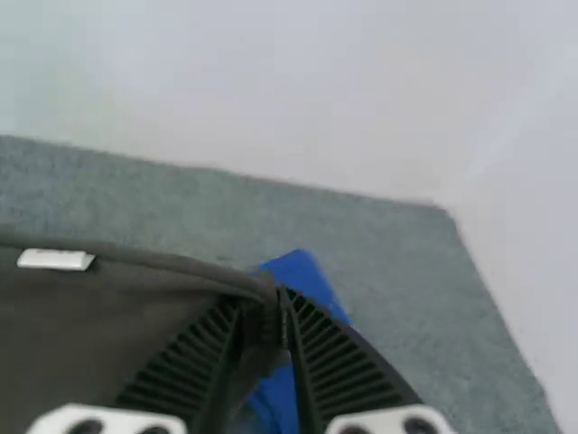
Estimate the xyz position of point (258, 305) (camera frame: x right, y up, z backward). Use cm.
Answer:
(-1.2, -2.6, -12.3)

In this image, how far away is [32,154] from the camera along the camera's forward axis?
0.474 m

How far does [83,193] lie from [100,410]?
0.443 meters

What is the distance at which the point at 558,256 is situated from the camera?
52.6 cm

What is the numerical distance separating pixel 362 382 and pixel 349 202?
52.7 centimetres

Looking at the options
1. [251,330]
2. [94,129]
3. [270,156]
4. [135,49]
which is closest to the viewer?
[251,330]

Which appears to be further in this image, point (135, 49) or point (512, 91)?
point (512, 91)

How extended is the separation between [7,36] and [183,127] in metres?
0.202

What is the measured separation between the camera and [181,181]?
521 millimetres

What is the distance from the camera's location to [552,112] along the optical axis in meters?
0.530

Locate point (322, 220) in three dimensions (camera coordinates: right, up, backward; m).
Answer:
(0.035, -0.004, -0.560)

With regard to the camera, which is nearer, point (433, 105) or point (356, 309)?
point (356, 309)

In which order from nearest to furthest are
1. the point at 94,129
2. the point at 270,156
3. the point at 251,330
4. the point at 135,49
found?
the point at 251,330 < the point at 135,49 < the point at 94,129 < the point at 270,156

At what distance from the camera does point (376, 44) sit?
0.477 metres

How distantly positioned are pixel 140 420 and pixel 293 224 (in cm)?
46.6

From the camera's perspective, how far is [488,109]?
0.569 m

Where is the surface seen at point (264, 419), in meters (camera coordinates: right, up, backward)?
(-0.029, -0.178, -0.362)

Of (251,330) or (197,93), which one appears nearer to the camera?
(251,330)

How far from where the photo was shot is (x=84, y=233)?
0.426m

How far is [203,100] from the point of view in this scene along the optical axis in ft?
1.658

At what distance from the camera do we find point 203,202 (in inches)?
20.03

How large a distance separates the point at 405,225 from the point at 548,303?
0.210 metres

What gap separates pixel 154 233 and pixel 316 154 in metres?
0.256
